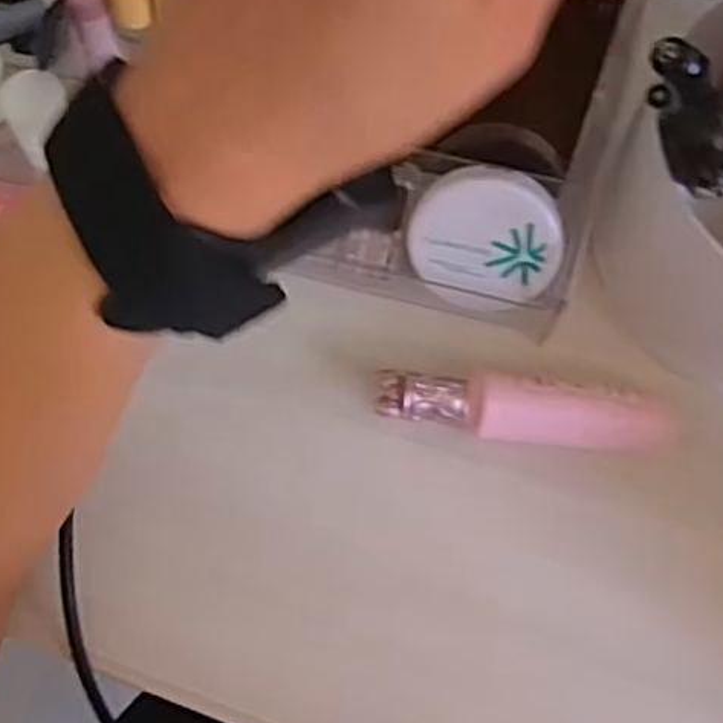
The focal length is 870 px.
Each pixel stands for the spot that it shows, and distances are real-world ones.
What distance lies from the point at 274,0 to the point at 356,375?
9.02 inches

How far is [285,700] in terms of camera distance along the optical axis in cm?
33.6

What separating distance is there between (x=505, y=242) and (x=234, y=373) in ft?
0.387

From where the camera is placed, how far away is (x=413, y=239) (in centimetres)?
33.8

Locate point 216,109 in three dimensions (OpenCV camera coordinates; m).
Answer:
(-0.029, -0.051, 0.168)

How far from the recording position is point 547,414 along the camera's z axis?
12.92 inches

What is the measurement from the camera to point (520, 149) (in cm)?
34.8

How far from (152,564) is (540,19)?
9.28 inches

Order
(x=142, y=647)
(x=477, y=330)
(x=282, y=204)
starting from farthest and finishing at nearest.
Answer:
(x=477, y=330), (x=142, y=647), (x=282, y=204)

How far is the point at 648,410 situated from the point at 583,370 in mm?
41

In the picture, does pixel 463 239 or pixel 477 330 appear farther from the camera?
pixel 477 330

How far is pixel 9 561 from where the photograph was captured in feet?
0.868

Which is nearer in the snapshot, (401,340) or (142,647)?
(142,647)

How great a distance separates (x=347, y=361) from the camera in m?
0.374

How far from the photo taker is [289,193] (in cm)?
18.5

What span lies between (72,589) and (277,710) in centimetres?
9.1

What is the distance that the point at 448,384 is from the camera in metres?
0.332

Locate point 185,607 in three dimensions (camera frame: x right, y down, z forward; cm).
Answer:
(-6.7, 9.2, 32.8)

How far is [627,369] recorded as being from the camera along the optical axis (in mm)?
357

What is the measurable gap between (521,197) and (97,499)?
0.189m

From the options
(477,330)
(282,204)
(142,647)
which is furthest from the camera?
(477,330)

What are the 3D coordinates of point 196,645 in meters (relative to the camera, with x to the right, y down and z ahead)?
(-0.063, 0.105, 0.328)
